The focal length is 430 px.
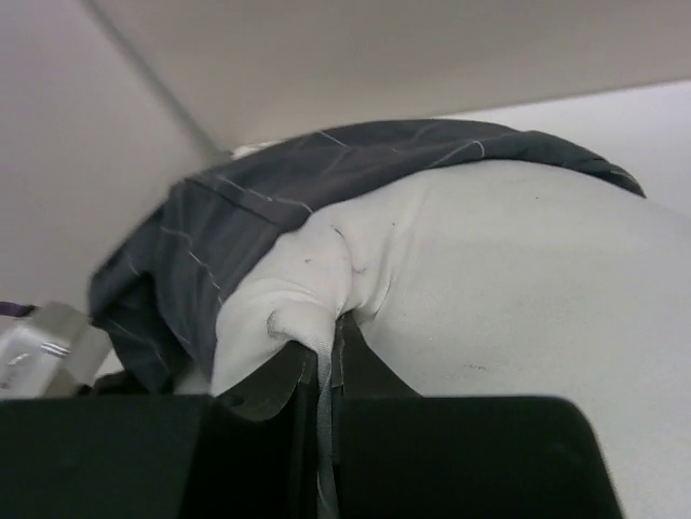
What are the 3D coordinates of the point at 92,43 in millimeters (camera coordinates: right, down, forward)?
(-459, -393, 758)

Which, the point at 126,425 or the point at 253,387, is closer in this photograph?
the point at 126,425

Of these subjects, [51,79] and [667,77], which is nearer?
[667,77]

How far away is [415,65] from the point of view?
0.602 metres

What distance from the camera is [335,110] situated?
722 mm

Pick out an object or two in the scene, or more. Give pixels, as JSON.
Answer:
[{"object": "pillowcase", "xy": [239, 207]}]

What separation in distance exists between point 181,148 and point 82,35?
0.853ft

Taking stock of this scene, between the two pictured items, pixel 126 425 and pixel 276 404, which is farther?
pixel 276 404

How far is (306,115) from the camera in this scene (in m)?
0.755

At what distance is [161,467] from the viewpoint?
3.1 centimetres

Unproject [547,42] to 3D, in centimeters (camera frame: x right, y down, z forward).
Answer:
(24.5, -26.9, 51.6)

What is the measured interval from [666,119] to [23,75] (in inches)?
35.42

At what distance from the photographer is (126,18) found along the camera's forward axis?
70.2 cm

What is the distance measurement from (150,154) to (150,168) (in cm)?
2.8

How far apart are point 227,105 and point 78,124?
25.8 centimetres

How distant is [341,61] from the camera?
634 mm

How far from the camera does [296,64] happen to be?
2.191 ft

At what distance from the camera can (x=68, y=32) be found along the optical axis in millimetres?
723
